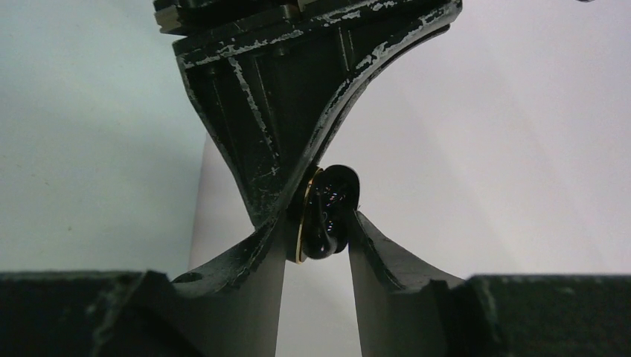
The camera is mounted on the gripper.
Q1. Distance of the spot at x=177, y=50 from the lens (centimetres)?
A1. 11.8 centimetres.

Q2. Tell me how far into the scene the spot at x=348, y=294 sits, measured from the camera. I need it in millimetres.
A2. 546 millimetres.

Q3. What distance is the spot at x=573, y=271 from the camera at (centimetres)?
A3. 47.7 centimetres.

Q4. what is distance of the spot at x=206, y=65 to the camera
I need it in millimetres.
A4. 121 millimetres.

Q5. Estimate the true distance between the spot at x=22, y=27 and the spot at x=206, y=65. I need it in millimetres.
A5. 320 millimetres.

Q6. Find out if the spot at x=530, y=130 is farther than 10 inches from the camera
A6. Yes.

